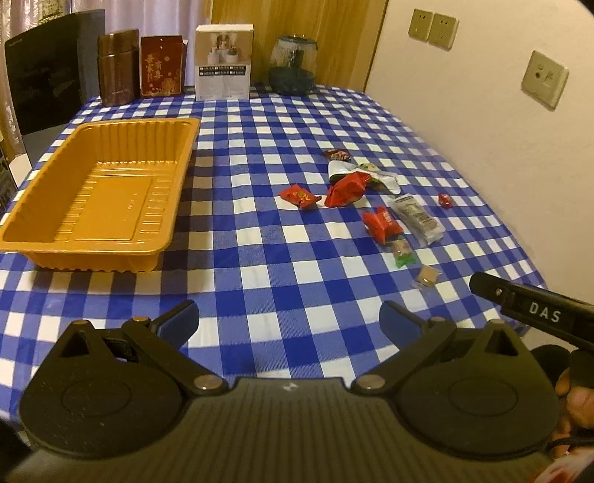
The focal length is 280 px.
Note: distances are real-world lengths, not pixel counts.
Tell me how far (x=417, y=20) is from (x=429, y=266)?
2.175 ft

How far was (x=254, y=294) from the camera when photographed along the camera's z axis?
263 mm

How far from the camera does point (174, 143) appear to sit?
39.0cm

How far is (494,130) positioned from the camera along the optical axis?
0.41 m

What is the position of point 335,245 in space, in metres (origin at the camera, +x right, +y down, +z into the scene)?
(0.055, 0.013, 0.323)

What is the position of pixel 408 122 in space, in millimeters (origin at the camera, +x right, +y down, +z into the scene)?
(329, -307, 663)

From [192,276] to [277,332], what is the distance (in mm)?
102

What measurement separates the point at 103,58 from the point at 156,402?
29.20 inches

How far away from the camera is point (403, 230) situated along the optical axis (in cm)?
35.9

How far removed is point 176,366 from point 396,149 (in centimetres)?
59.2

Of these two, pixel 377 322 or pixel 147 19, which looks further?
pixel 147 19

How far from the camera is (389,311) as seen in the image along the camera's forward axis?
0.393ft

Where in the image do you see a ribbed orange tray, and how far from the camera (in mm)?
(100, 193), 327 mm

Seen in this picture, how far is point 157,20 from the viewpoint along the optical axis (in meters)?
1.04

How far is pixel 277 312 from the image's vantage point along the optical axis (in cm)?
25.2

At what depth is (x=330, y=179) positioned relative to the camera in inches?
15.91

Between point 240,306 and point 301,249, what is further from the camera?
point 301,249

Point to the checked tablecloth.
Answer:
(260, 282)
